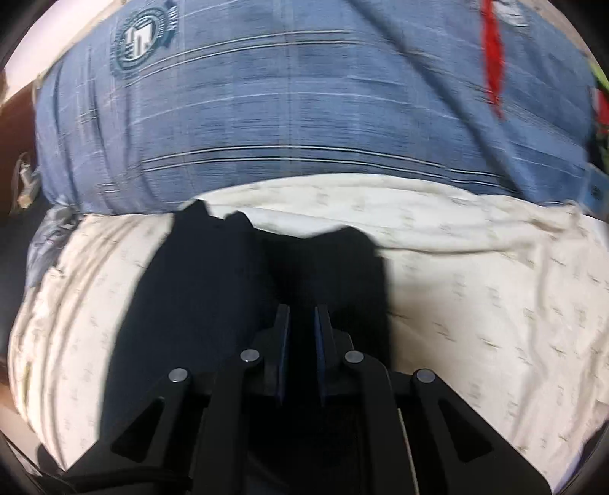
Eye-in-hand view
Depth reading at point (265, 158) (meters)? No need to be exact. Tell me briefly.

Approximately 0.32 m.

What's the 3D distance point (298, 146) to point (147, 132) (meters)? No need to be exact. Tell me briefly.

roughly 0.27 m

I need the depth offset of point (147, 132) relative to point (464, 317), please. I need it in meters. No need to be exact. Tell me briefly.

It's 0.10 m deeper.

